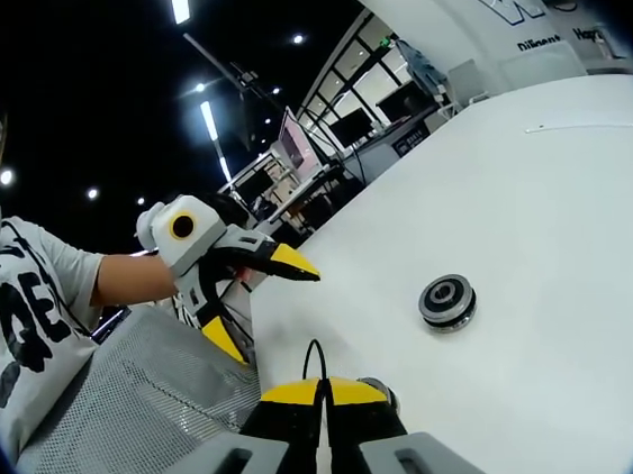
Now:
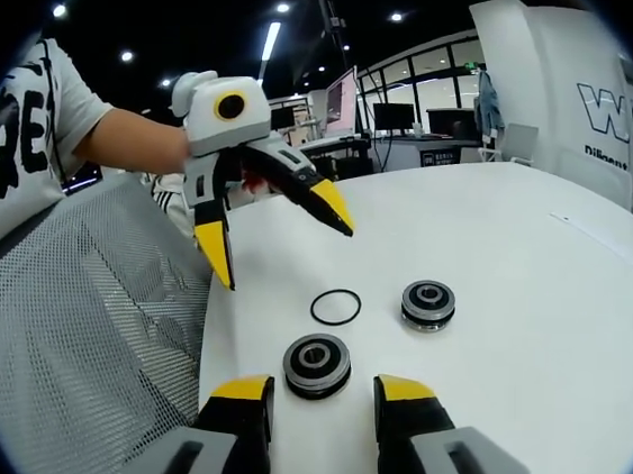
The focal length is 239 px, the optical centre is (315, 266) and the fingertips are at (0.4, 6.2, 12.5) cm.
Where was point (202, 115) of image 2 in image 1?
[167, 243]
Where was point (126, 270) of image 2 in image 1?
[181, 384]
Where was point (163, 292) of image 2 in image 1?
[230, 389]
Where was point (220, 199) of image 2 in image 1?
[216, 298]
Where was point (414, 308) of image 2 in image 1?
[434, 314]
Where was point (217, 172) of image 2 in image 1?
[202, 279]
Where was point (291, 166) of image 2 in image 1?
[251, 248]
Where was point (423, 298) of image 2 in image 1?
[438, 300]
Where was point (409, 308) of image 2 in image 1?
[430, 317]
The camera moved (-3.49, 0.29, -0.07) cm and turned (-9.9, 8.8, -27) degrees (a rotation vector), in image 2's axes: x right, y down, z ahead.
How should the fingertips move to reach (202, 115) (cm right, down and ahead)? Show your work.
In image 1: (167, 243)
Lens distortion: large, but it has little effect on this depth
Corrected for the turn = (167, 243) rotated by (9.9, -8.8, 27) degrees = (143, 109)
Parallax in x = 143 - 202 = -59 px
Pixels from centre = 143 - 315 = -172 px
Depth = (focal length · move right - pixels from centre · move ahead) / parallax = (239 · (-3.49) - (-172) · (-0.07)) / (-59) = (-834.11 - 12.04) / (-59) = -846.15 / (-59) = 14.3 cm
Right of the camera ≈ -8.7 cm
Down from the camera ≈ -11.8 cm
From the fingertips = (right, down, depth) - fingertips = (-8.7, -11.8, 14.3) - (0.4, 6.2, 12.5) = (-9.1, -18.0, 1.8) cm
Between the fingers? no
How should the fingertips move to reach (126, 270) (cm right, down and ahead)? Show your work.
In image 1: (181, 384)
Lens distortion: too large to triangulate
Depth ≈ 16.8 cm
Right of the camera ≈ -17.3 cm
Down from the camera ≈ 0.3 cm
From the fingertips = (right, down, depth) - fingertips = (-17.3, 0.3, 16.8) - (0.4, 6.2, 12.5) = (-17.7, -5.9, 4.3) cm
Between the fingers? no
